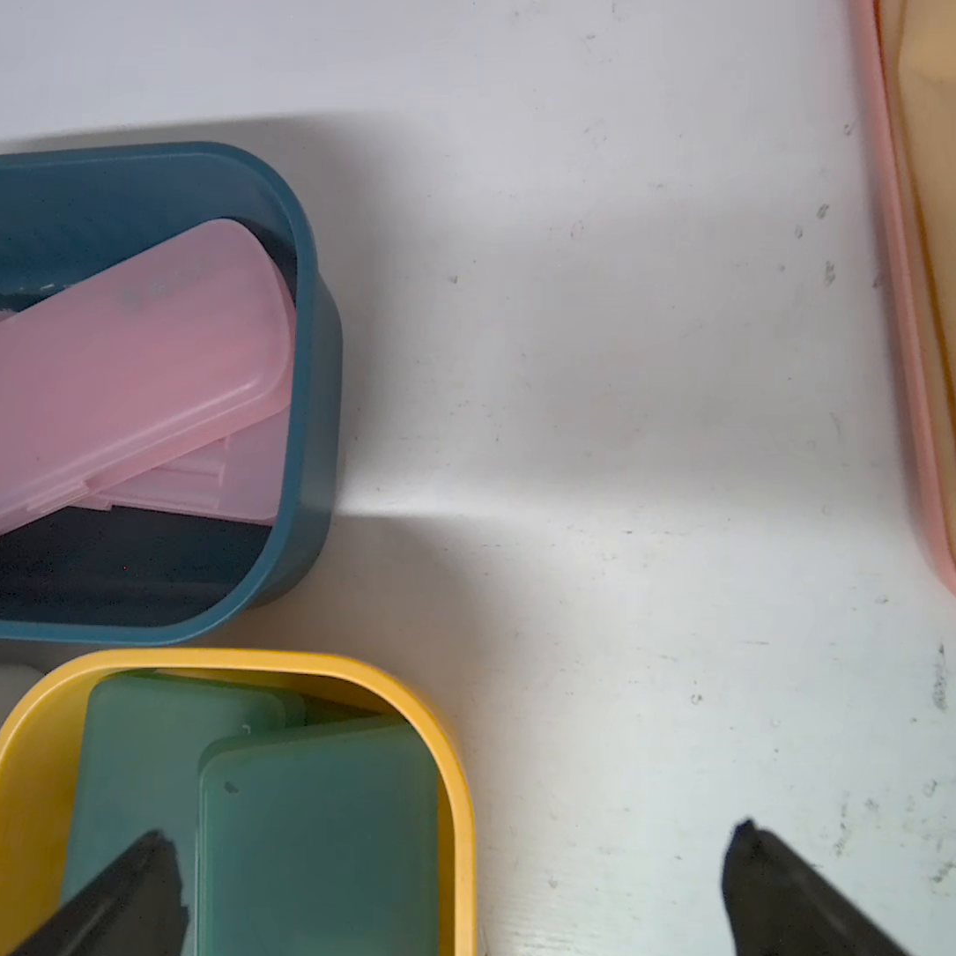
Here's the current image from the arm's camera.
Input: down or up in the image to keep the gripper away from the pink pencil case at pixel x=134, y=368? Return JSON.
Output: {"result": "down"}
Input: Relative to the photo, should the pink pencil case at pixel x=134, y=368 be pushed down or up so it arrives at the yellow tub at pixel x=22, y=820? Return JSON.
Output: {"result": "down"}
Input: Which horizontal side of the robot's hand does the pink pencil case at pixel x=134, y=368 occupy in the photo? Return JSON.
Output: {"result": "left"}
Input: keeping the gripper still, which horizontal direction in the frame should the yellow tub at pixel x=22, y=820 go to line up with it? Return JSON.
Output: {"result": "right"}
